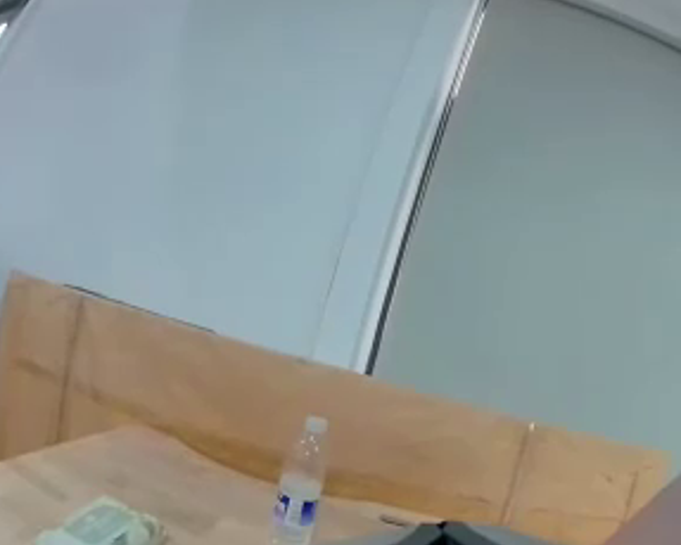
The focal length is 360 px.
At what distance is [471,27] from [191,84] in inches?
38.76

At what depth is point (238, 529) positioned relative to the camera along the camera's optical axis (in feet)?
1.719

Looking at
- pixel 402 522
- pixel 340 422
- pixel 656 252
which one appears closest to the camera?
pixel 402 522

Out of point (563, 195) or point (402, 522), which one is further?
point (563, 195)

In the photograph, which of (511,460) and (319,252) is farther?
(319,252)

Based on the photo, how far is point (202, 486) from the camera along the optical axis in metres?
0.647

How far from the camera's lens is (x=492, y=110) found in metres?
1.108

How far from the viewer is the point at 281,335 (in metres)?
0.901

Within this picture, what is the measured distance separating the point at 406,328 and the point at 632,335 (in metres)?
0.714

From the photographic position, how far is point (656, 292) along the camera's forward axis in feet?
2.784

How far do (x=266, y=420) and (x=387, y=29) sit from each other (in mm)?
1156

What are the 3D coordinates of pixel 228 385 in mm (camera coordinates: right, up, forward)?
(-280, -263, 865)

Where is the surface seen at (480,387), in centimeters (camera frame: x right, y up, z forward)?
(39.1, -32.5, 92.7)

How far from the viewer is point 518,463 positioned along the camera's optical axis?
66.8 centimetres

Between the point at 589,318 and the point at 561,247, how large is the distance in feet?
0.785

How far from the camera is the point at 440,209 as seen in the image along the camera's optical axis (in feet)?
3.515

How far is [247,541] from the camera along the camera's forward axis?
0.495 meters

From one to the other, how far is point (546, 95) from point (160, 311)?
1385 millimetres

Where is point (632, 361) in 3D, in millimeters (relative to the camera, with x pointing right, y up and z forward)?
(877, -242, 824)

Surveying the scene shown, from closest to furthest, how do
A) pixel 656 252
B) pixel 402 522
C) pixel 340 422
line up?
pixel 402 522
pixel 340 422
pixel 656 252

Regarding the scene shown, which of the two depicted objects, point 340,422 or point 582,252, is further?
point 582,252

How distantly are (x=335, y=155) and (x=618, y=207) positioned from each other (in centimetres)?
88.5

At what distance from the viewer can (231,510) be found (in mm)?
583
